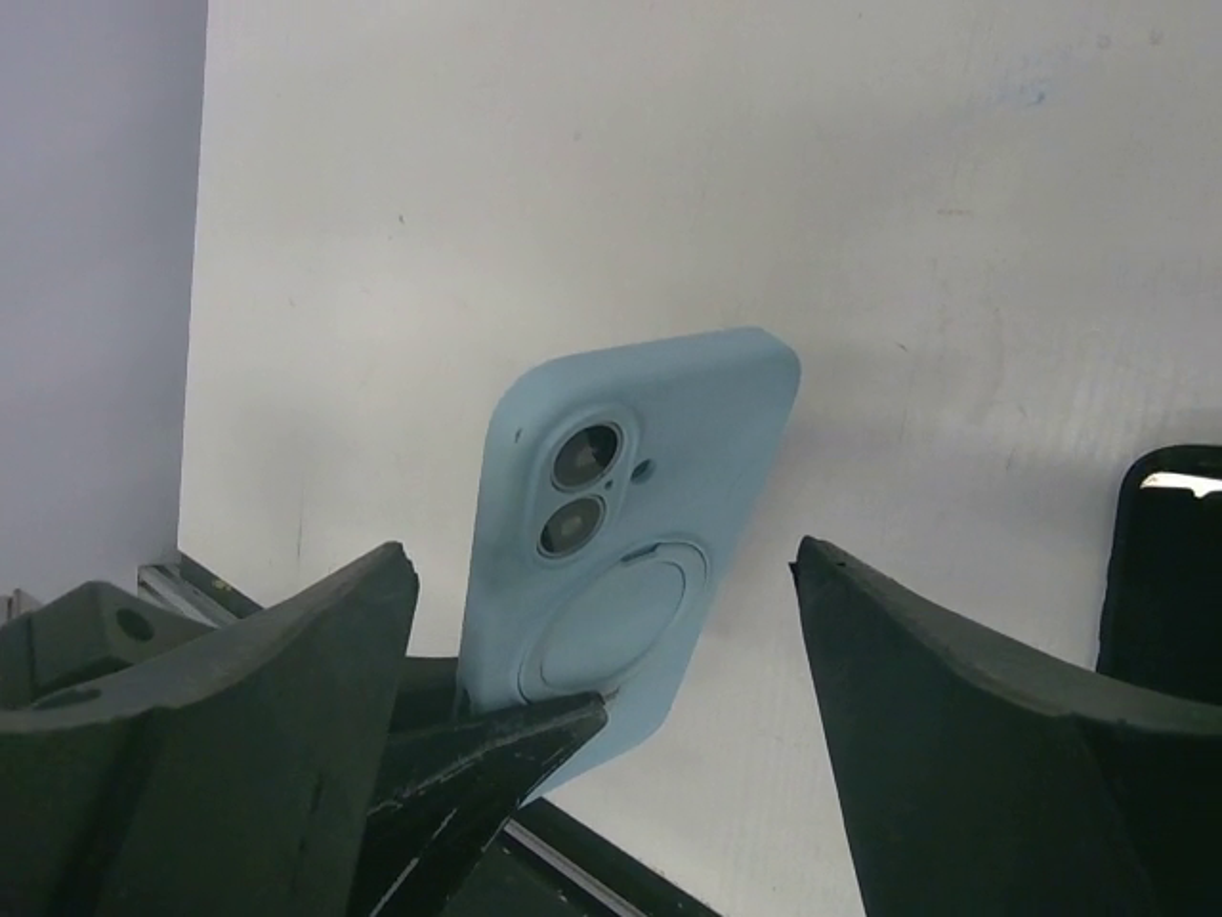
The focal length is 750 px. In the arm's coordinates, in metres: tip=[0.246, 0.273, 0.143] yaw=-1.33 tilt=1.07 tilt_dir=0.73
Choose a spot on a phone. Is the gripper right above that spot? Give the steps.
Phone: at (631, 516)
Spot straight below the gripper: (711, 542)
Error right in the image: about -0.002 m
Error up in the image: about 0.008 m
Image right, in the arm's axes = (cos(yaw), sin(yaw)) = (cos(-1.33), sin(-1.33)) = (0.238, -0.971)
Image up, in the arm's axes = (-sin(yaw), cos(yaw)) = (0.971, 0.238)
Move = error right * image right + error up * image up = -0.002 * (0.238, -0.971) + 0.008 * (0.971, 0.238) = (0.007, 0.004) m
Target = tip + move = (0.246, 0.273) + (0.007, 0.004) = (0.253, 0.277) m
Length of the move = sqrt(0.007^2 + 0.004^2) = 0.008 m
Lined up (within 0.02 m)? 0.008 < 0.02, so yes
